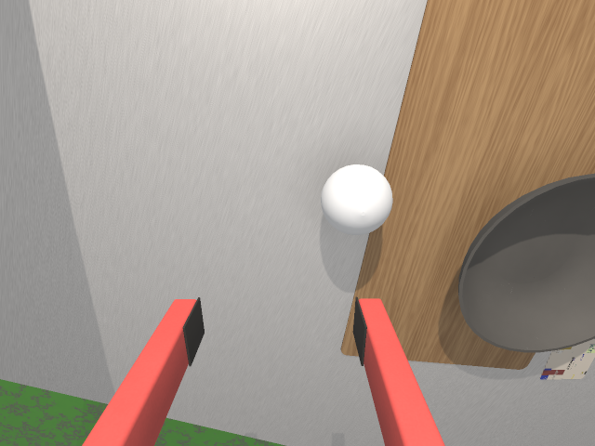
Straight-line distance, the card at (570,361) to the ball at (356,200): 37.0 centimeters.
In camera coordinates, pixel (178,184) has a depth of 27.2 centimeters.
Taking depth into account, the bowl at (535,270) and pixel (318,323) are 22.7 centimeters apart.
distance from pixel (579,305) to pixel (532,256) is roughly 7.1 centimeters
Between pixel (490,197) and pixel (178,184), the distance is 28.1 centimeters.
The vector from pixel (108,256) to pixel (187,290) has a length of 8.2 centimeters.
